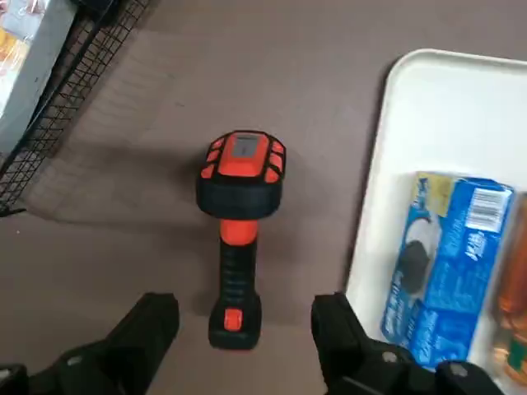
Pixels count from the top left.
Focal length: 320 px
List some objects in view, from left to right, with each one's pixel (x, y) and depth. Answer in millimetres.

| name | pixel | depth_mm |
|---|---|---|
| white tray | [34, 73] | 291 |
| black wire basket | [95, 37] | 307 |
| blue cookie box | [438, 323] | 281 |
| white tray | [442, 110] | 304 |

